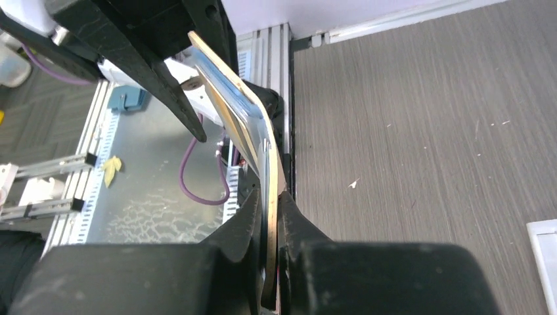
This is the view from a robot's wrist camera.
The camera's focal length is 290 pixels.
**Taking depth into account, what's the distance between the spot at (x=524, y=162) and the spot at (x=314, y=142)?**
About 309 millimeters.

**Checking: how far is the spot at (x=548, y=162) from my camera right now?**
Roughly 388 millimeters from the viewpoint.

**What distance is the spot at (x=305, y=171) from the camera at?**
Depth: 506 millimeters.

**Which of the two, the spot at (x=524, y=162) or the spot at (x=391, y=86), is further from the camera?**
The spot at (x=391, y=86), it's more distant.

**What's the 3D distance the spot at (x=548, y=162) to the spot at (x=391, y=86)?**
Around 250 millimeters.

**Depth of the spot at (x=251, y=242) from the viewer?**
79 millimeters.

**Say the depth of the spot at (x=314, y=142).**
Its depth is about 522 millimeters.

